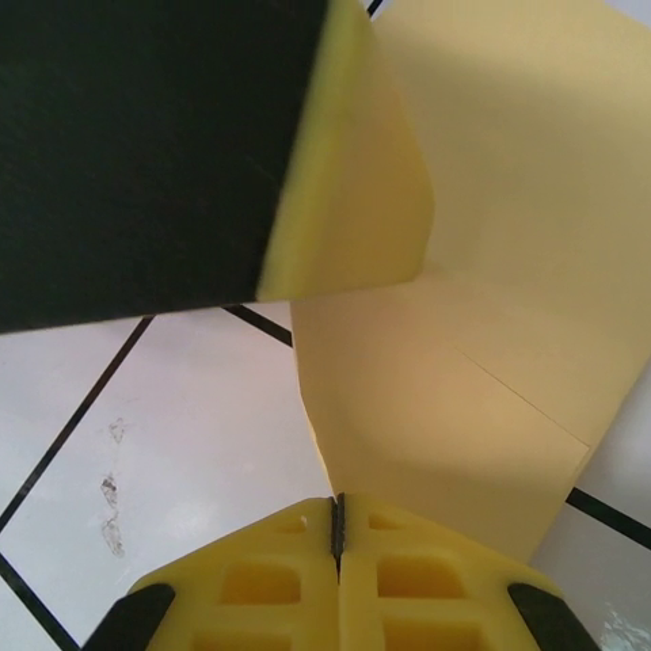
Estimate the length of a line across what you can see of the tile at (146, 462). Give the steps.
Real size: about 10.3 cm
Opposite edges: (1, 550), (294, 375)
Apparent size = sqrt((294 - 1)^2 + (550 - 375)^2) = 341 px
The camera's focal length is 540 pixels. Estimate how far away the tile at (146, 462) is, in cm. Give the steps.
Distance = focal length * real size / apparent size = 540 * 10.3 / 341 = 16.3 cm
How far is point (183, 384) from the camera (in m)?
0.161
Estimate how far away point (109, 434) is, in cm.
16.3
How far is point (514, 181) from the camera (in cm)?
15.2
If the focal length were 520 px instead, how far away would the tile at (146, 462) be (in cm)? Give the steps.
Distance = focal length * real size / apparent size = 520 * 10.3 / 341 = 15.7 cm
